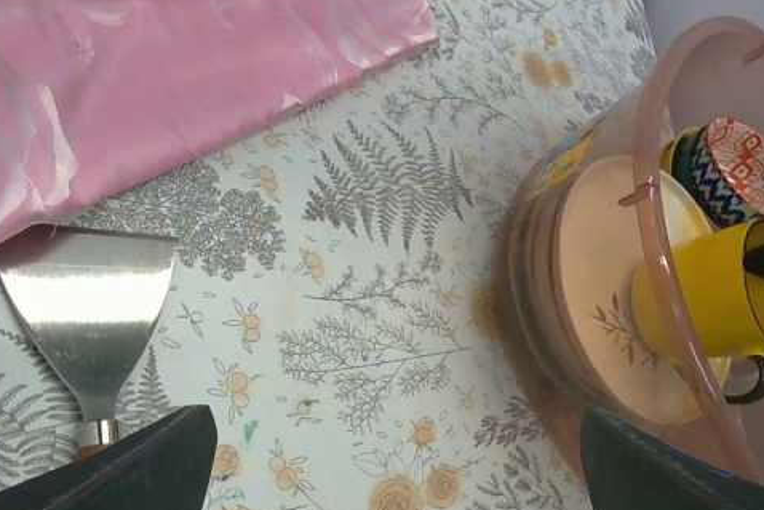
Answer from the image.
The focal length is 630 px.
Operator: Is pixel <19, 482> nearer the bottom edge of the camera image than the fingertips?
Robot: Yes.
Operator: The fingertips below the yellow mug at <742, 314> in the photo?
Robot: Yes.
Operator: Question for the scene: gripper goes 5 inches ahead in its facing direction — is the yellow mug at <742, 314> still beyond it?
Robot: Yes.
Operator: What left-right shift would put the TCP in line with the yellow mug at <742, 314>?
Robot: 21.0 centimetres to the right.
